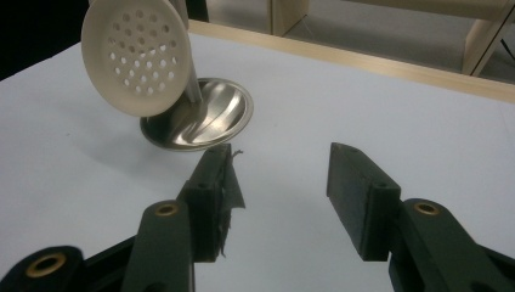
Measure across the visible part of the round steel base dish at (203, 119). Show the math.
Physical size ≈ 13.7 cm
Edges: (159, 147), (243, 88)
Size in the image = sqrt((243 - 159)^2 + (147 - 88)^2) = 103 px
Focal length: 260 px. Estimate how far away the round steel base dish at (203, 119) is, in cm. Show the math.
Depth = focal length * physical size / size in the image = 260 * 13.7 / 103 = 34.6 cm
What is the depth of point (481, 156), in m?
0.271
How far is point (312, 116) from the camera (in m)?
0.328
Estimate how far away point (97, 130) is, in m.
0.332
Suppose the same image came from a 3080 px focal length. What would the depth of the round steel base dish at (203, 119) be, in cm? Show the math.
Depth = focal length * physical size / size in the image = 3080 * 13.7 / 103 = 409.7 cm
